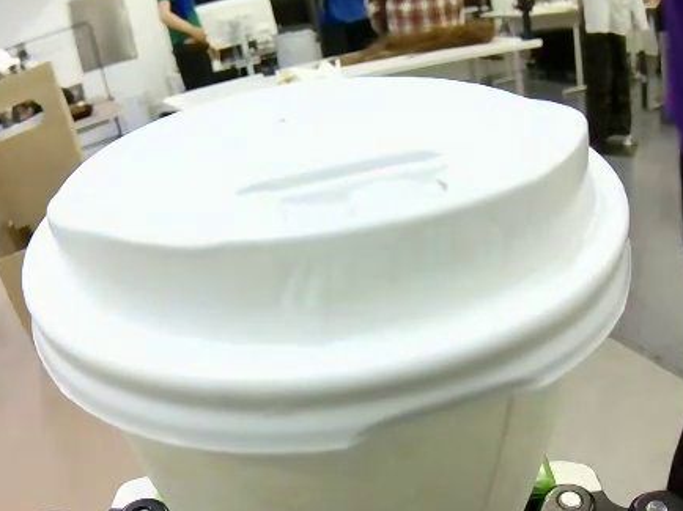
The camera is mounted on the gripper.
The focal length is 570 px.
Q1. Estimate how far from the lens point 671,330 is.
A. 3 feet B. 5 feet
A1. B

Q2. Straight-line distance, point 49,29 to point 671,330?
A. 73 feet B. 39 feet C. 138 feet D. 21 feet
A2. D

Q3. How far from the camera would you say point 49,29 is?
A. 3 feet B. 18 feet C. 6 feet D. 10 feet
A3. B

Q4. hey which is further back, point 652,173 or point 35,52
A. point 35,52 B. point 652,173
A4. A

